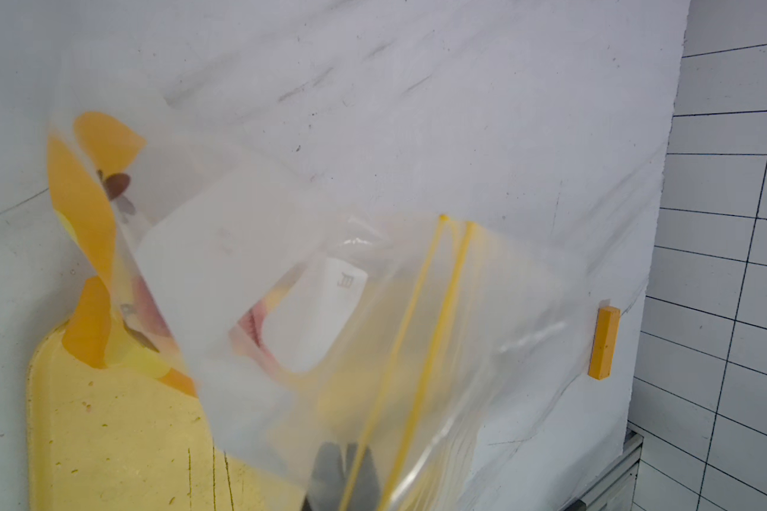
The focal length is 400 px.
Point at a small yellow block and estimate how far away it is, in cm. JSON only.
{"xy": [608, 313], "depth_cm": 52.9}
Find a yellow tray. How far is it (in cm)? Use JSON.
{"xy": [145, 508], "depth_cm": 24.4}
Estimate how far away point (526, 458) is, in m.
0.50
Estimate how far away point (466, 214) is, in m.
0.36
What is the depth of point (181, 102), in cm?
22.0
